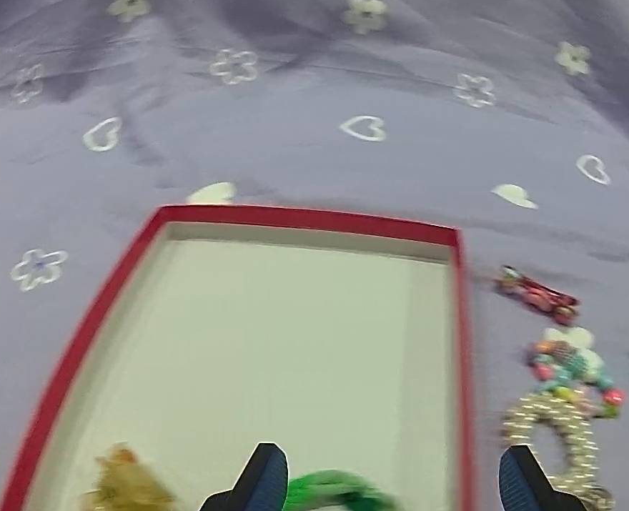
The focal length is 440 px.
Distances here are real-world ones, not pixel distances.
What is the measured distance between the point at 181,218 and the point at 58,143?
18.2 centimetres

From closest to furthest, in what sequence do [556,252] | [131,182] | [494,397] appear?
1. [494,397]
2. [556,252]
3. [131,182]

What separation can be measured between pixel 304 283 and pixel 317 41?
0.880ft

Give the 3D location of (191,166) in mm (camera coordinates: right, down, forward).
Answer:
(-103, -77, 356)

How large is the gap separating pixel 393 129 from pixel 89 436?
1.091 feet

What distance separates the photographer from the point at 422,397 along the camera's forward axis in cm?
21.5

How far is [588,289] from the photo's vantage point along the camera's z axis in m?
0.276

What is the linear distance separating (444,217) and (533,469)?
0.251m

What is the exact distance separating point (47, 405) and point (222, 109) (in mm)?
287

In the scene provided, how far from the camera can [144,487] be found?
0.163 m

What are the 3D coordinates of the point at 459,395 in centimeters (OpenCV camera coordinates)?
(7.1, 6.8, 20.1)

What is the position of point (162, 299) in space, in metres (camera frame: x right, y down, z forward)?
(-0.098, 0.025, 0.273)

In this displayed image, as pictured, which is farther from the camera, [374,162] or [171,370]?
[374,162]

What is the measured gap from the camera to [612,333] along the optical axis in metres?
0.250

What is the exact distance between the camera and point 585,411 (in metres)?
0.204

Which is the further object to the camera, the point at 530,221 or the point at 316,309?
the point at 530,221

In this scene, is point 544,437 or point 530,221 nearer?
point 544,437

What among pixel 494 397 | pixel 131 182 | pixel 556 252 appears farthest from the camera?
pixel 131 182

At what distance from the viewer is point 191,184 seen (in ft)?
1.140

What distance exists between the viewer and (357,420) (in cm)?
20.7

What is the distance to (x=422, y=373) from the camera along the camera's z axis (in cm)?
22.7

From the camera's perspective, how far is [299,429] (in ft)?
0.670
